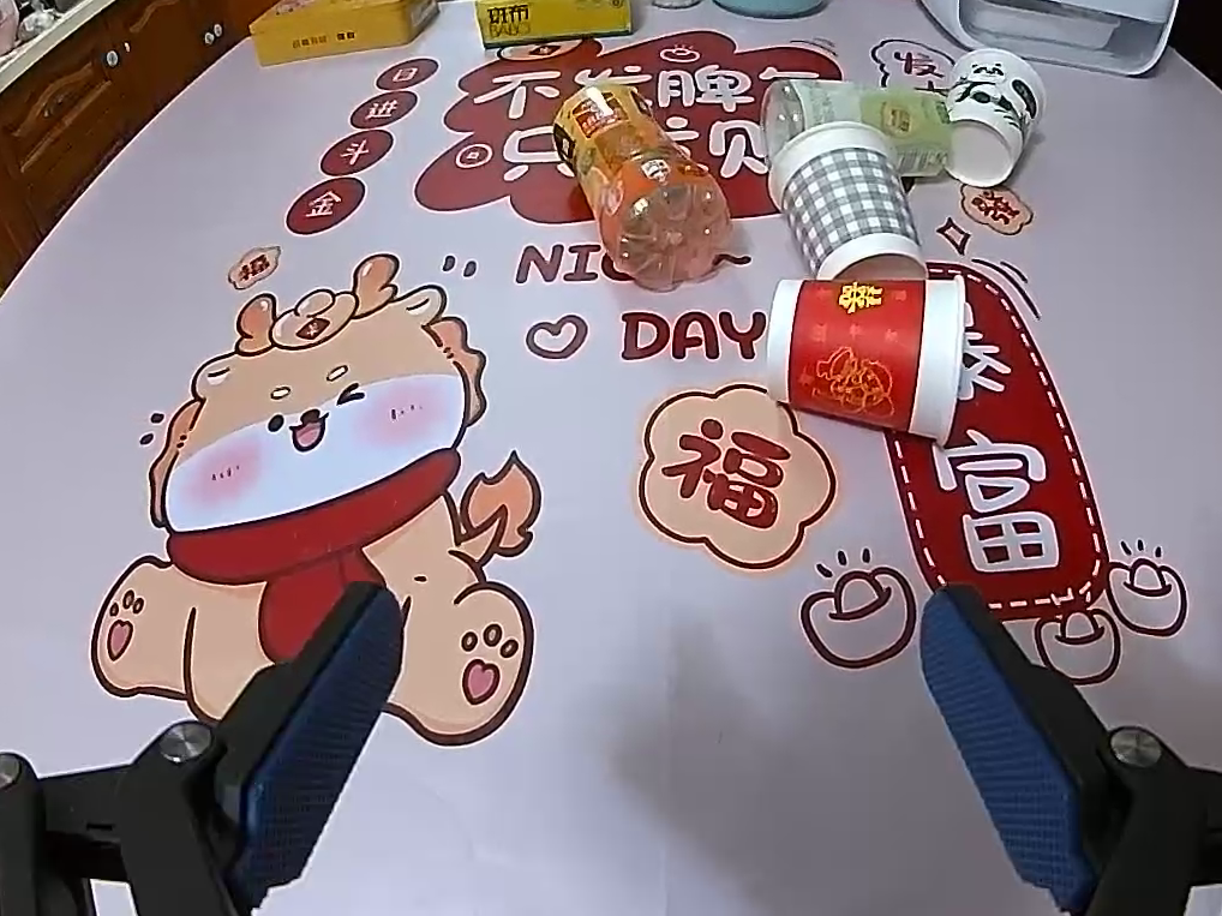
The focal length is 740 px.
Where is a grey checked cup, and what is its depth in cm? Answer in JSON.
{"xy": [845, 202], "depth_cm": 33.2}
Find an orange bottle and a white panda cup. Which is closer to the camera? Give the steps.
Orange bottle: at (647, 184), depth ≈ 33.9 cm
White panda cup: at (992, 112), depth ≈ 40.4 cm
Compare the depths: 33.9 < 40.4
Closer to the camera: orange bottle
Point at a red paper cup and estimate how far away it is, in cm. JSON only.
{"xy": [866, 358], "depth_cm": 27.8}
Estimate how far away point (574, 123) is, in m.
0.40
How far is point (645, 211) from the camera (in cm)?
33.8
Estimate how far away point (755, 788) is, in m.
0.22
